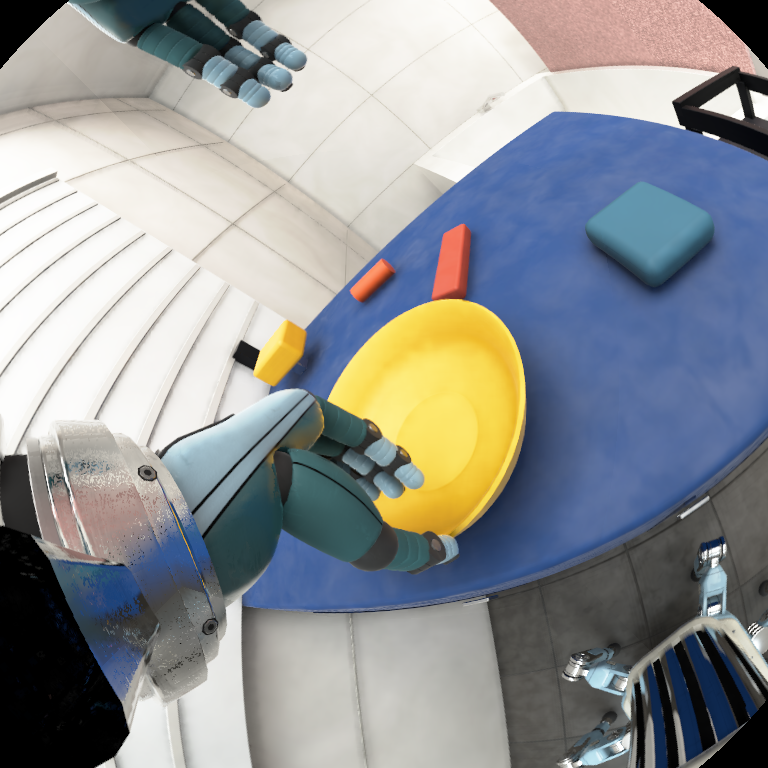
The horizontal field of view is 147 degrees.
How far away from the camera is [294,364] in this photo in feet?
1.57

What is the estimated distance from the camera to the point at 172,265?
581 mm

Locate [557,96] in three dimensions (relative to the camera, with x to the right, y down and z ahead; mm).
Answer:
(1088, -1803, 1014)

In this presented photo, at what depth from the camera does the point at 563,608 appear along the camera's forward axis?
24.14 inches

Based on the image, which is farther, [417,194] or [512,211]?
[417,194]

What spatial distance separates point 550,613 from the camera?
632 millimetres

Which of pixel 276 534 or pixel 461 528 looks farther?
pixel 461 528

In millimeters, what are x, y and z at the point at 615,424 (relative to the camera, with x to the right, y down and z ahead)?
(131, 23, 133)

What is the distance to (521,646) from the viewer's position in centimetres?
62.4

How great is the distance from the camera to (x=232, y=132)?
4.649 ft

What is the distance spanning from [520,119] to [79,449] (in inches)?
85.85

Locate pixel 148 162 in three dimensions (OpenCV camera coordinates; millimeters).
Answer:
(-996, -937, 730)

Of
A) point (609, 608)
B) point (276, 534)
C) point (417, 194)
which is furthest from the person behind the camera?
point (417, 194)

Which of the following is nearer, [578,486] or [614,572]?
[578,486]

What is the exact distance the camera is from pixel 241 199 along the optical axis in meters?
1.14

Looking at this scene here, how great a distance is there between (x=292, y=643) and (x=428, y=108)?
2.69 m

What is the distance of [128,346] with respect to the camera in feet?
1.33

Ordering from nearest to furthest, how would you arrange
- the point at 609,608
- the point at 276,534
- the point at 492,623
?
the point at 276,534 → the point at 609,608 → the point at 492,623

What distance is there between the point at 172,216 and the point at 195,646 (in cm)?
115.1

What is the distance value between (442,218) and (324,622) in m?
0.74

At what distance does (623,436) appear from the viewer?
12.7 cm

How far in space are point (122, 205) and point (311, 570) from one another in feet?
3.61

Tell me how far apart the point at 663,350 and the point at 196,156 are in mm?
1903
